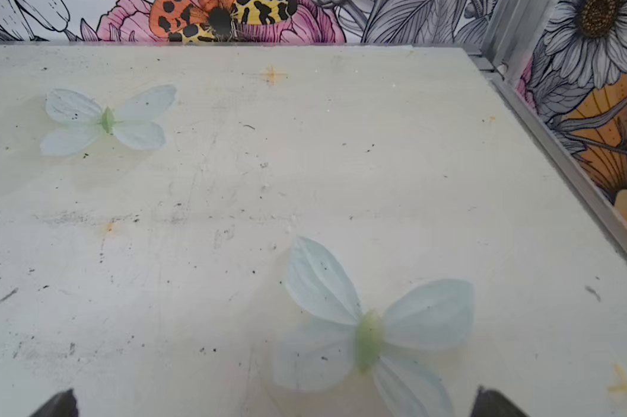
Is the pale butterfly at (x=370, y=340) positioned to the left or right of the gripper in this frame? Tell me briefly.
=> The pale butterfly at (x=370, y=340) lies to the gripper's right.
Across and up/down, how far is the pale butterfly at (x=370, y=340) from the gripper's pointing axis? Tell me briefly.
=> Shift 4.9 cm right and 6.6 cm down.
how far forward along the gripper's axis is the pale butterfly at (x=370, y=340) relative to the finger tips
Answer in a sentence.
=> Along the tool axis, the pale butterfly at (x=370, y=340) sits beyond the tool tip by 8.4 cm.
